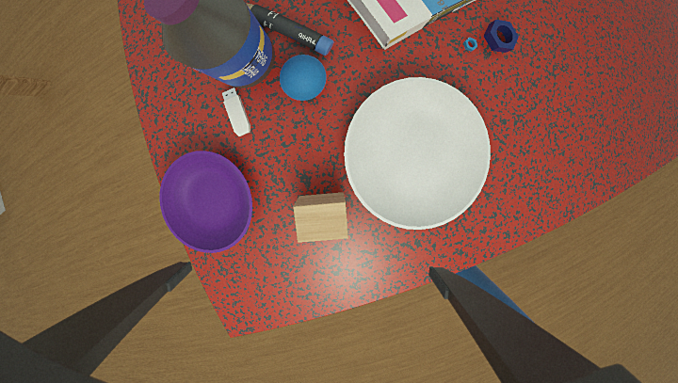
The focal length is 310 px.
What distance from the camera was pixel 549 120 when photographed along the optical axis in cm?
29.7

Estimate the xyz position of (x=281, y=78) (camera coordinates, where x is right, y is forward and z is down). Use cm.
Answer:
(-5.1, 25.6, -9.9)

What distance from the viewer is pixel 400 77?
0.945ft

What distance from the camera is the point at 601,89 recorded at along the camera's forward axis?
0.289 meters

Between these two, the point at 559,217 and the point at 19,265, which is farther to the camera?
the point at 19,265

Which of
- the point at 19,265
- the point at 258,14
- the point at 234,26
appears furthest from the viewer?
the point at 19,265

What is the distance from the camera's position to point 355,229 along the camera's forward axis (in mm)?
314

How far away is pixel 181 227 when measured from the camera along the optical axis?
29.4 cm

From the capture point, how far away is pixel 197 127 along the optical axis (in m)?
0.293

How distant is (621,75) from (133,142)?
1.425m

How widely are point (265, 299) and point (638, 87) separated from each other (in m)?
0.605

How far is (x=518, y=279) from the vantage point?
1.157 meters

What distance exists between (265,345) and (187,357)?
1.390 feet

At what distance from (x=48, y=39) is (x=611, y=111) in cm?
204.0

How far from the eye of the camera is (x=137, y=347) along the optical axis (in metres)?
1.198

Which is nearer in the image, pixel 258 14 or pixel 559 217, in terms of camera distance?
pixel 258 14

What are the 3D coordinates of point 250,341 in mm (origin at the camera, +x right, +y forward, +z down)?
(-384, 1182, 644)
